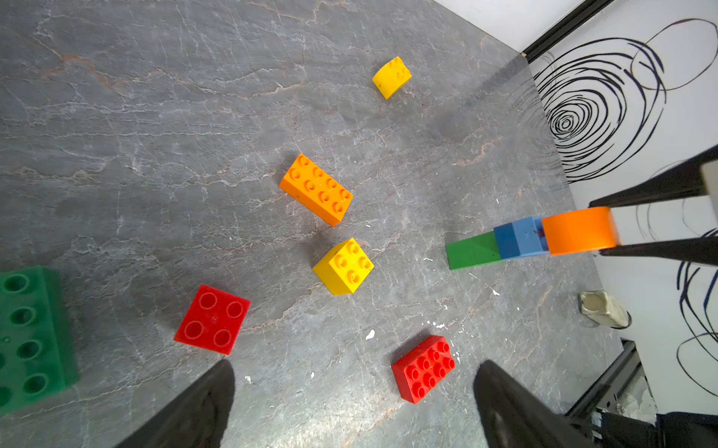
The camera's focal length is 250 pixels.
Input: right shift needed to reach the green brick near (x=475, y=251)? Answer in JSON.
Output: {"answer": true}
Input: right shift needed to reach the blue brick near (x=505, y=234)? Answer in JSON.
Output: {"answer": true}
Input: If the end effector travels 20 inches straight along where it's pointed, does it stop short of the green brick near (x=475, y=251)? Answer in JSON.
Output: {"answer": false}
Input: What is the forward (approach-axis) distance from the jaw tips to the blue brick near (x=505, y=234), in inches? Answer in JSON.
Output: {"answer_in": 6.2}
